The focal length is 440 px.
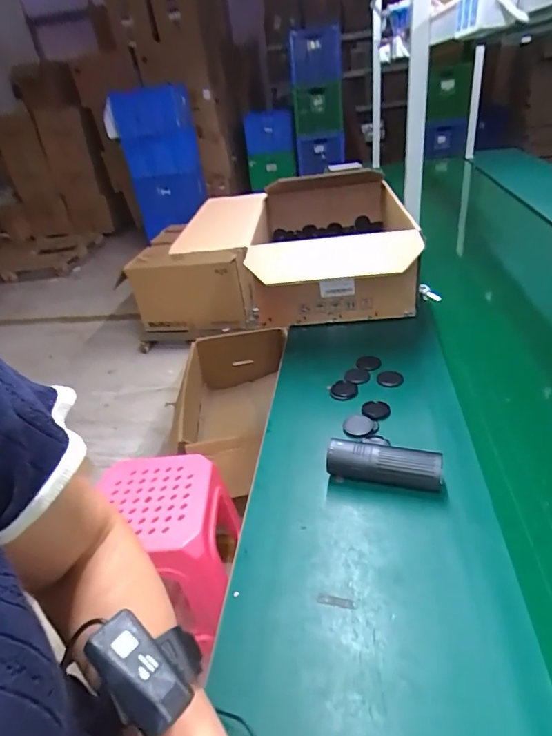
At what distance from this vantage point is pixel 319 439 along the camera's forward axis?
2.476ft

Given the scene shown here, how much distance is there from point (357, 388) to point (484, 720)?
53.7cm

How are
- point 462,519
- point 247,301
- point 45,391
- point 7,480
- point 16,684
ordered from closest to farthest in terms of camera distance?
point 16,684
point 7,480
point 45,391
point 462,519
point 247,301

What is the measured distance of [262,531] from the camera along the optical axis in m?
0.61

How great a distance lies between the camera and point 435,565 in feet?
1.81

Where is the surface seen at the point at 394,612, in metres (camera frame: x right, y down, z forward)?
(0.135, 0.280, 0.502)

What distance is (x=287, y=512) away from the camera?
2.084ft

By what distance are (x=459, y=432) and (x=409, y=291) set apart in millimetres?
427

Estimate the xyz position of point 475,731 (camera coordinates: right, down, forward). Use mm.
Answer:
(189, 346, 418)

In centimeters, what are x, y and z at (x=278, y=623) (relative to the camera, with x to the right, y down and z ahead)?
(0.3, 29.7, 51.2)

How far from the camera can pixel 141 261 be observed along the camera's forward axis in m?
2.54

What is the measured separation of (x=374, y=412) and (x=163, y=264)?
2.04 m

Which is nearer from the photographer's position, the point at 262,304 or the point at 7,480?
the point at 7,480

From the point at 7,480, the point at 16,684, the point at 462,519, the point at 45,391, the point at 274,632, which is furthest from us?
the point at 462,519

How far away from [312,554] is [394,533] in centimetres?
11.5

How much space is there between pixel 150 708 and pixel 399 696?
306 millimetres

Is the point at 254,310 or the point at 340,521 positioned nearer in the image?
the point at 340,521

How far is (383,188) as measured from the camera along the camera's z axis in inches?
54.65

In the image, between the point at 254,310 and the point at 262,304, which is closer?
the point at 262,304

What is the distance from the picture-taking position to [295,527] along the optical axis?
615mm

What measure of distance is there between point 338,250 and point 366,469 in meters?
0.57

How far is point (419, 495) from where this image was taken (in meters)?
0.63

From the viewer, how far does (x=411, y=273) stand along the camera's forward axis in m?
1.00
